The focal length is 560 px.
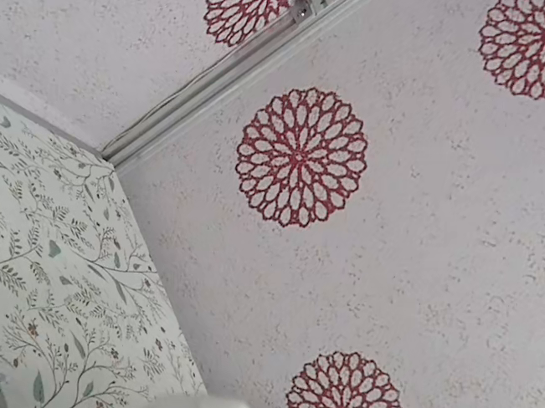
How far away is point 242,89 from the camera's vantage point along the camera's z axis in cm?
96.1

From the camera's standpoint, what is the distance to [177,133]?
38.57 inches

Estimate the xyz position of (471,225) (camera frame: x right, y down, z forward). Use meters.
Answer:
(0.270, 0.034, 0.840)

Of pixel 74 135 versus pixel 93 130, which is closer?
pixel 74 135

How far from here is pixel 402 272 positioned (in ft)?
2.790

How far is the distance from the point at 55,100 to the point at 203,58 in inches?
9.47

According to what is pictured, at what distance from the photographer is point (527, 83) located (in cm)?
85.7

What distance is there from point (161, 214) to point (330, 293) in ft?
1.033

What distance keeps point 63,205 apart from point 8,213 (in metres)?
0.129

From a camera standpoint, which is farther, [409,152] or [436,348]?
[409,152]

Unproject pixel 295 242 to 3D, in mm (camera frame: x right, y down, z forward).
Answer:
(28, 61, 898)

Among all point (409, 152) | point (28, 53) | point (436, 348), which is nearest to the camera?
point (28, 53)

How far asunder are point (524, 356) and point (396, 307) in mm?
173

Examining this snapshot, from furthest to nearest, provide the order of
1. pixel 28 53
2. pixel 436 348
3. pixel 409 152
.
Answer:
pixel 409 152 → pixel 436 348 → pixel 28 53

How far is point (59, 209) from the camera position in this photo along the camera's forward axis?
68.0 centimetres

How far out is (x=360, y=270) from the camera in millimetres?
867

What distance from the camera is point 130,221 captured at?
2.896ft

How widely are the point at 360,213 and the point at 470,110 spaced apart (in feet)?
0.652

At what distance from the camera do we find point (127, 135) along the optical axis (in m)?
0.961

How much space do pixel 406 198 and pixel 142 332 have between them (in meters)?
0.426

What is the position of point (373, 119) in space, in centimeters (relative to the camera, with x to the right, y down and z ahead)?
(14.3, -11.2, 90.2)

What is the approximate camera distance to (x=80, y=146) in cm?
85.6
